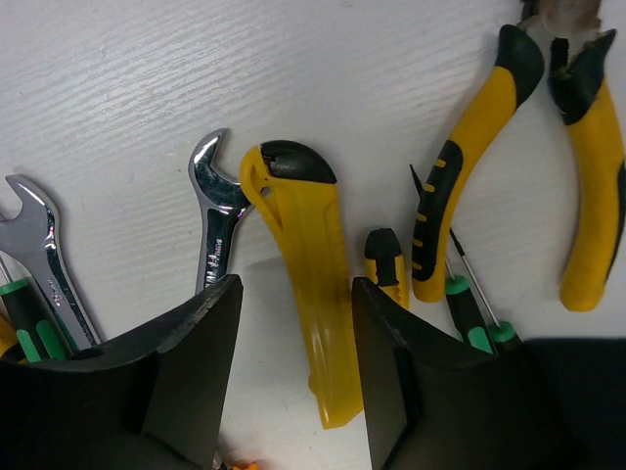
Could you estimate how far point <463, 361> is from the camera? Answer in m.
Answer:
0.068
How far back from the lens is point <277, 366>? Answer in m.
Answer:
0.170
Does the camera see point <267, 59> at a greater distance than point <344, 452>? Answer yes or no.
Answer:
No.
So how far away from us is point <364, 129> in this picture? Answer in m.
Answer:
0.136
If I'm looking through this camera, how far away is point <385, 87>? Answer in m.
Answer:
0.131
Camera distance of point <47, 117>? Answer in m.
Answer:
0.140
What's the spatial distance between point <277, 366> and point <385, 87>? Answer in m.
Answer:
0.122
